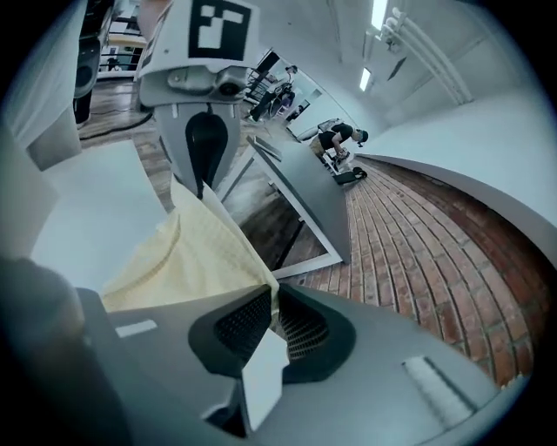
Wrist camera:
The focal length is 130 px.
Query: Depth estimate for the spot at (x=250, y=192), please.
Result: 153.0 cm
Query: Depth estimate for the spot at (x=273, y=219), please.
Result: 156.2 cm
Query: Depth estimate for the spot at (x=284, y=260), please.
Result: 123.4 cm
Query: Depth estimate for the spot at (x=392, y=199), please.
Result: 76.5 cm
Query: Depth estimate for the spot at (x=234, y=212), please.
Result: 123.6 cm
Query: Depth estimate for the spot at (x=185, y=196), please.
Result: 12.8 cm
